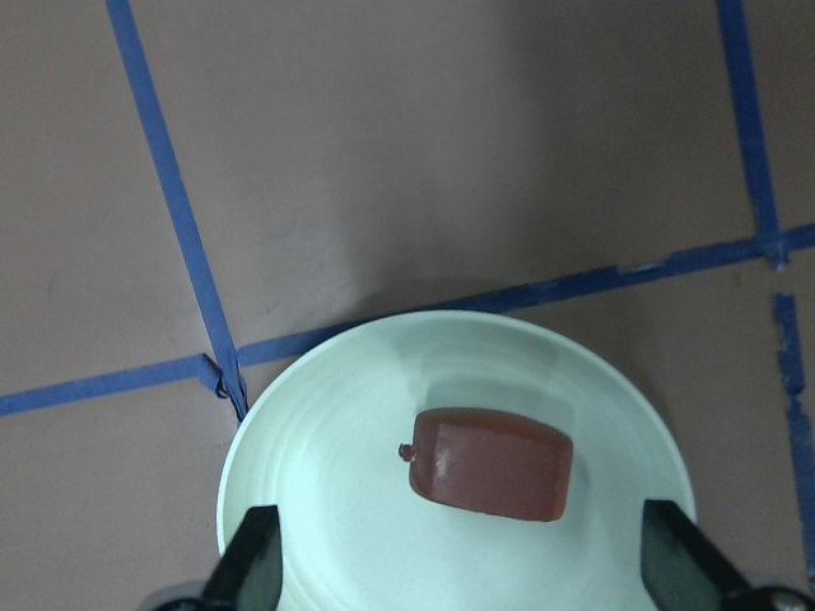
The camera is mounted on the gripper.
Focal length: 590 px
With 6cm more along my pointing direction, would I still be short of the pale green plate at column 369, row 546? (Y/N)
=> Y
Which way, and how far, should the hand shift sideways to be centered on the pale green plate at column 369, row 546?
=> 3.2cm to the left
Which one, up or down in the camera frame, makes the tool point straight at the pale green plate at column 369, row 546?
=> down
